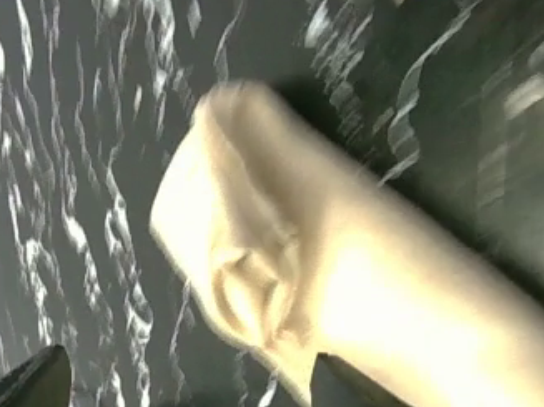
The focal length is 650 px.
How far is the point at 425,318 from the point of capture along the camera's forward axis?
0.199 m

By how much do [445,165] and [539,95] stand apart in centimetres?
3.4

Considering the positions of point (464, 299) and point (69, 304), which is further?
point (69, 304)

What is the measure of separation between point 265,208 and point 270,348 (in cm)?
5.5

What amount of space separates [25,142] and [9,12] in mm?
81

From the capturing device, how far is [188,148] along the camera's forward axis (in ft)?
0.810

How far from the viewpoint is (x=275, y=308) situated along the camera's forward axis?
0.770ft

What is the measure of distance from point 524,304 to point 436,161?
0.162 feet

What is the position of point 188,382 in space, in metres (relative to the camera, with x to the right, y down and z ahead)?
(-0.044, 0.096, 0.339)

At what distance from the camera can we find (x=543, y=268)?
189mm

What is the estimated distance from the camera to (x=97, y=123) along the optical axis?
1.155ft

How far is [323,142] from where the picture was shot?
8.81 inches

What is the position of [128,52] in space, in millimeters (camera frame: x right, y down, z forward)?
(-69, -72, 316)

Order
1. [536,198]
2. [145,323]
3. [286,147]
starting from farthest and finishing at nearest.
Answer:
[145,323] → [286,147] → [536,198]

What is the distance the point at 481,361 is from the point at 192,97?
0.165m

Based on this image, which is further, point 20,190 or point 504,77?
point 20,190

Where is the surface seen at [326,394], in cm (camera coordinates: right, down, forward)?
(0.9, 3.3, 11.2)

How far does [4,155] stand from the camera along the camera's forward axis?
46.0 centimetres

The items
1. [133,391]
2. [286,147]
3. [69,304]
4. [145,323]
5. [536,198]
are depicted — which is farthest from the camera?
[69,304]

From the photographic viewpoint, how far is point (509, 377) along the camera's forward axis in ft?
0.599

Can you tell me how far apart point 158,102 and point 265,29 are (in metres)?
0.078

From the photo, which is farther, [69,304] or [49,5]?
[69,304]

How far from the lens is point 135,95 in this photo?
319 mm
